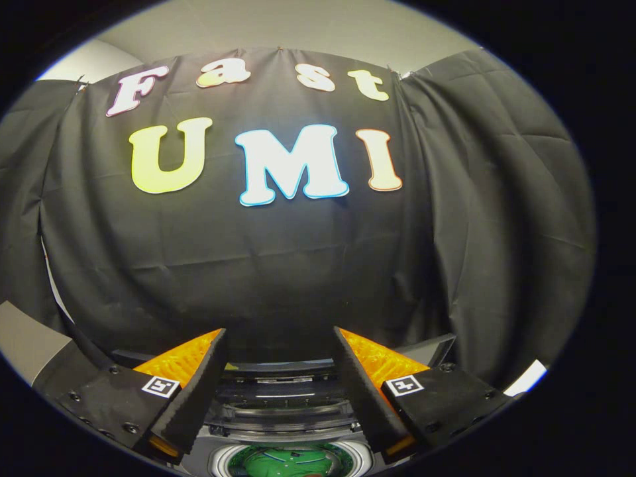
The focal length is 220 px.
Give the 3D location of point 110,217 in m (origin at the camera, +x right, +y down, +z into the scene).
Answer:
(-0.698, -0.096, 0.487)

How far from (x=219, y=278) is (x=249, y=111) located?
2.221 ft

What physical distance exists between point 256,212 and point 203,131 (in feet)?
1.29

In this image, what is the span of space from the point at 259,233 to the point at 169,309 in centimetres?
45.1

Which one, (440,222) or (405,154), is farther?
(405,154)

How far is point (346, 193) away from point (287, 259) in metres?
0.32

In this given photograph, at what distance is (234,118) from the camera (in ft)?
2.01

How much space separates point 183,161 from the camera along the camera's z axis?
22.70 inches

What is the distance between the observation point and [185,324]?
0.61 m

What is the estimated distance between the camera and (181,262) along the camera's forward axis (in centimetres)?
59.3

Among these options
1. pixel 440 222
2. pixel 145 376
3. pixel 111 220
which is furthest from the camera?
pixel 440 222

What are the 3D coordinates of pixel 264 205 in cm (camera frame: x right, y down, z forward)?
(-16.3, -12.0, 65.1)

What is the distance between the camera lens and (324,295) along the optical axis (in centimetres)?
72.7

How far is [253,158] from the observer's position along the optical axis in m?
0.63

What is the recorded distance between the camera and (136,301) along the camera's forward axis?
21.50 inches

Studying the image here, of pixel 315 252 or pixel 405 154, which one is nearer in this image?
pixel 315 252

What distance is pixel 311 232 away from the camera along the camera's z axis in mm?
694
